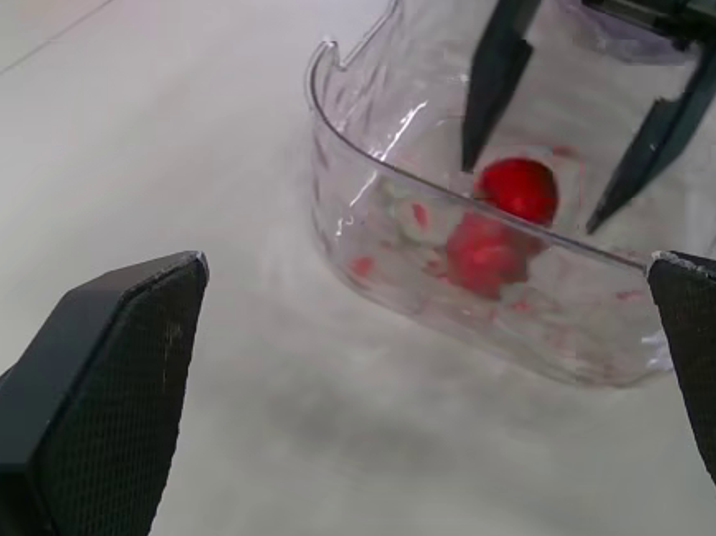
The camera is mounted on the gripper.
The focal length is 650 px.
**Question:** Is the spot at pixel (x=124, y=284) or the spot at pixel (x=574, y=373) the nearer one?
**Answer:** The spot at pixel (x=124, y=284) is closer to the camera.

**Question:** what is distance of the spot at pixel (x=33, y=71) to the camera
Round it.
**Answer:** Roughly 0.30m from the viewpoint.

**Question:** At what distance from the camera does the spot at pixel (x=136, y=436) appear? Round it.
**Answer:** Looks like 0.07m.

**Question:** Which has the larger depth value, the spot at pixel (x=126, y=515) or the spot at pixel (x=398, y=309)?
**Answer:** The spot at pixel (x=398, y=309) is the farther one.

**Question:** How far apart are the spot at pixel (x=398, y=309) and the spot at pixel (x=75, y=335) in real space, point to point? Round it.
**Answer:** Somewhere around 0.17m.

